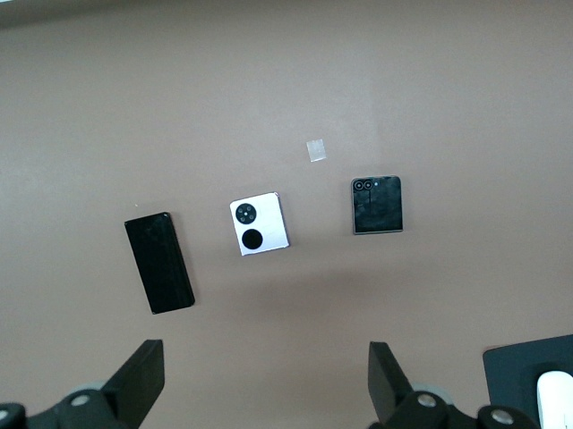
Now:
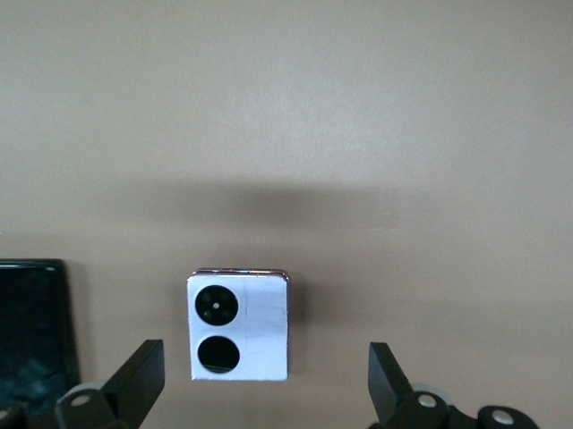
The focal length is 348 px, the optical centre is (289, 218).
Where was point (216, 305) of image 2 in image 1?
[245, 213]
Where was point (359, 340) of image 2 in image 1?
[322, 219]
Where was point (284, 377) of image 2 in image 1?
[286, 245]
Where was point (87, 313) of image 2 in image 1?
[182, 236]
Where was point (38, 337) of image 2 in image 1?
[162, 252]
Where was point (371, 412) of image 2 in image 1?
[339, 259]
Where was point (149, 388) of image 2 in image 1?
on the gripper
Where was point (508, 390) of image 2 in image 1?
[410, 229]
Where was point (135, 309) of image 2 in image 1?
[206, 228]
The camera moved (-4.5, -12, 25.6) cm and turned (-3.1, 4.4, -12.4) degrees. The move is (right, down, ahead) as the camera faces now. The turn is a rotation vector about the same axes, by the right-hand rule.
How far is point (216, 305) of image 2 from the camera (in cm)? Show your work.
Same point in image 1: (245, 213)
Lens distortion: small
Without the rotation = (245, 213) rotated by (3.1, -4.4, 12.4) degrees = (222, 182)
Shift in y = 182 - 305 = -123 px
Pixels from centre = 182 - 218 = -36 px
Depth = (focal length * move down - pixels from centre * move ahead) / shift = (348 * (-12) - (-36) * 25.6) / (-123) = (-4176 - (-921.6)) / (-123) = -3254.4 / (-123) = 26.5 cm
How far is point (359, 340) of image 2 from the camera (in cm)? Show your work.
Same point in image 1: (322, 219)
Lens distortion: small
Without the rotation = (322, 219) rotated by (3.1, -4.4, 12.4) degrees = (296, 204)
Shift in y = 204 - 340 = -136 px
Pixels from centre = 204 - 218 = -14 px
Depth = (focal length * move down - pixels from centre * move ahead) / shift = (348 * (-12) - (-14) * 25.6) / (-136) = (-4176 - (-358.4)) / (-136) = -3817.6 / (-136) = 28.1 cm
